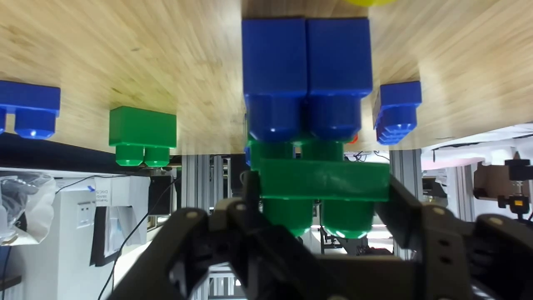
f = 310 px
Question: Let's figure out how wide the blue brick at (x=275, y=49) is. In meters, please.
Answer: 0.030 m

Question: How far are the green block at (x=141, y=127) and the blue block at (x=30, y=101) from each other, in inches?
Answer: 3.8 in

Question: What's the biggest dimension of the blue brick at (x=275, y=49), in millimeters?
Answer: 58 mm

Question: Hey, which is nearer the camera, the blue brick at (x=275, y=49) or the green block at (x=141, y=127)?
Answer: The blue brick

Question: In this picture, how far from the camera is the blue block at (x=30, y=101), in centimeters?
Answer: 23.0 cm

